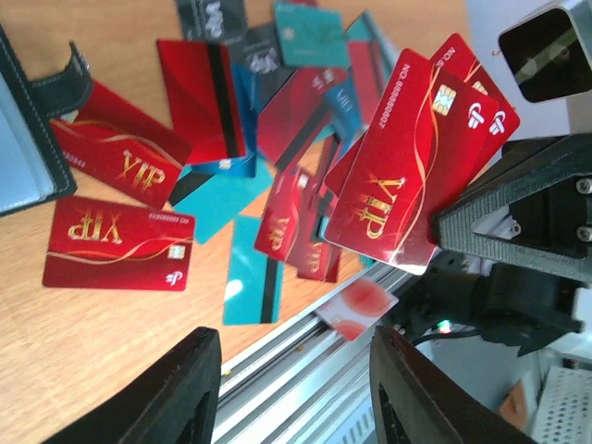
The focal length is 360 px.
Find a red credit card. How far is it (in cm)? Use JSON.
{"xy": [428, 131], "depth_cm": 15.4}
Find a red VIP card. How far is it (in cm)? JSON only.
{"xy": [105, 244], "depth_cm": 21.9}
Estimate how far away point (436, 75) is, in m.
0.152
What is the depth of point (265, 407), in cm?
29.7
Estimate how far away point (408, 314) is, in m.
0.412
